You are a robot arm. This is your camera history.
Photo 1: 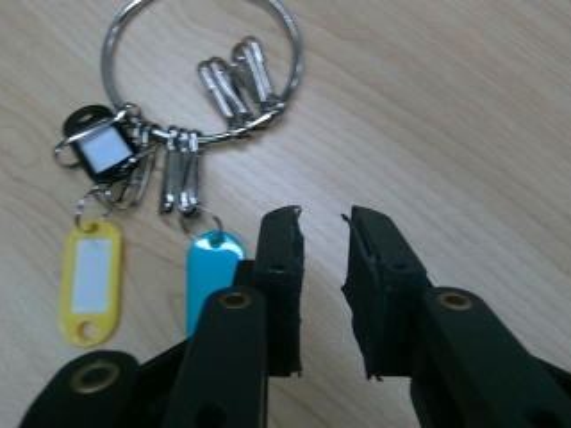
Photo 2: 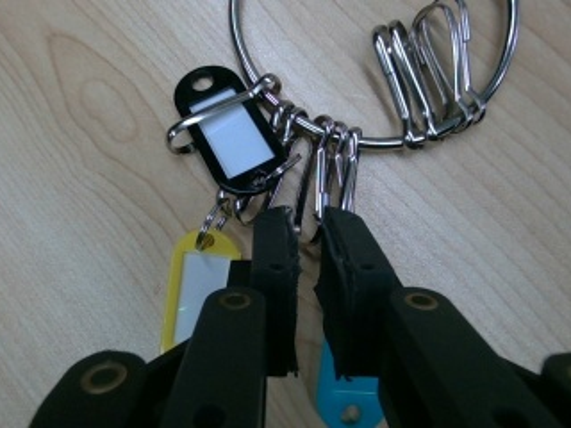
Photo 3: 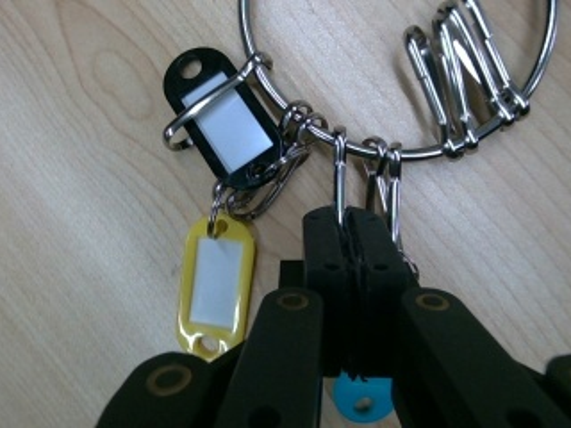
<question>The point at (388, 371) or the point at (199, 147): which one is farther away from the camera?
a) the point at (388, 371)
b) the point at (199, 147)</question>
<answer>b</answer>
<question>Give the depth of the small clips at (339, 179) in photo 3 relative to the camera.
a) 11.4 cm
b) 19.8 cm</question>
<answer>a</answer>
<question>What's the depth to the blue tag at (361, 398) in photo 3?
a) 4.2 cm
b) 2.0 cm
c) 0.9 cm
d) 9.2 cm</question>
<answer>d</answer>
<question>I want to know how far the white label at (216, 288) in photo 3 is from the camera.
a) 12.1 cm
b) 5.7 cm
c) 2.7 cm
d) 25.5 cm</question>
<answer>a</answer>
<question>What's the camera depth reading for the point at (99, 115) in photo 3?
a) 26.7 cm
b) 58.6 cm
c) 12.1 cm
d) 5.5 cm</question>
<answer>c</answer>
